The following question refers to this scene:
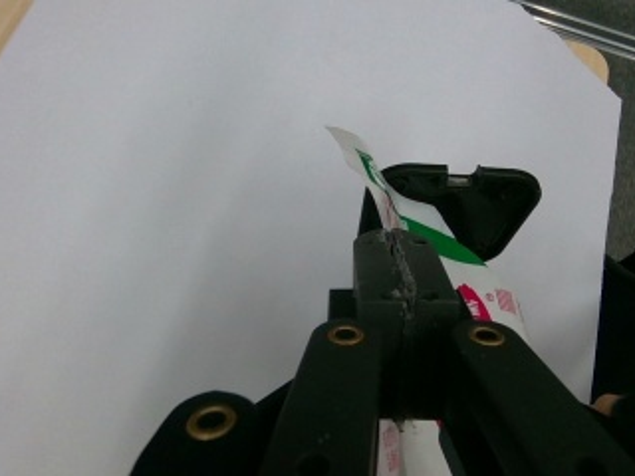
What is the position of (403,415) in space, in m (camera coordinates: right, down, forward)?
(0.017, 0.035, 0.084)

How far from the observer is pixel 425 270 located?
0.094 metres

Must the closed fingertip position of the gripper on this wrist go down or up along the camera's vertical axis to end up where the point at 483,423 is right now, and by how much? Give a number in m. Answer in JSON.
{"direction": "down", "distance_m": 0.020}

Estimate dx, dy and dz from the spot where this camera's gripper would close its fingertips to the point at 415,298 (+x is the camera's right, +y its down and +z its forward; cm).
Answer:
(0.1, 0.4, -2.9)

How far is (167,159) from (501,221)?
0.256 meters

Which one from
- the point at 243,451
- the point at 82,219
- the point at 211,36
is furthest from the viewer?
the point at 211,36

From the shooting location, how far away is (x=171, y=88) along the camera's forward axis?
0.360 metres

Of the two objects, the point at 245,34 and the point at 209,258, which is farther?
the point at 245,34

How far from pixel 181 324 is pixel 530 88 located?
0.340 metres

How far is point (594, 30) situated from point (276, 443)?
150.4cm

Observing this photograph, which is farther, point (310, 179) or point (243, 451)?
point (310, 179)

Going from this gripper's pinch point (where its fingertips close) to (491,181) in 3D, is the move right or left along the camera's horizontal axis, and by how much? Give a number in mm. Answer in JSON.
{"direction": "right", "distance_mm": 54}

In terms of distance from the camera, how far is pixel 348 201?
13.10 inches

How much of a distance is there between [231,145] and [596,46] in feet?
4.192

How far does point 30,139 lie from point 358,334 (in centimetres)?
36.8

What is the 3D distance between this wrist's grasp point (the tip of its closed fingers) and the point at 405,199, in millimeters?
66

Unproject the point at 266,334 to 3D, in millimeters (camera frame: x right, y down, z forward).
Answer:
(-35, 68, 307)

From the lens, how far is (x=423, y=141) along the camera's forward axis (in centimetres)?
34.5

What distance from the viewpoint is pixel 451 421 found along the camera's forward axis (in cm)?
7.5

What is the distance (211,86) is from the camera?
36.0 centimetres

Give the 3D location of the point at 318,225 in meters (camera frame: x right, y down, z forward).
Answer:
(0.002, -0.010, 0.328)

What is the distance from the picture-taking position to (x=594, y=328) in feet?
0.994

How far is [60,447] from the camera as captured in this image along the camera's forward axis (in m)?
0.290

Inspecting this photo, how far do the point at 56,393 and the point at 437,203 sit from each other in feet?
0.915

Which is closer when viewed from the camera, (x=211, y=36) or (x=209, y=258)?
(x=209, y=258)

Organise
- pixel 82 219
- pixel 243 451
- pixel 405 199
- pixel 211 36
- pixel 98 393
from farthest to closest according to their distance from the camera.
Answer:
pixel 211 36 > pixel 82 219 > pixel 98 393 > pixel 405 199 > pixel 243 451

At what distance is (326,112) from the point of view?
1.159 feet
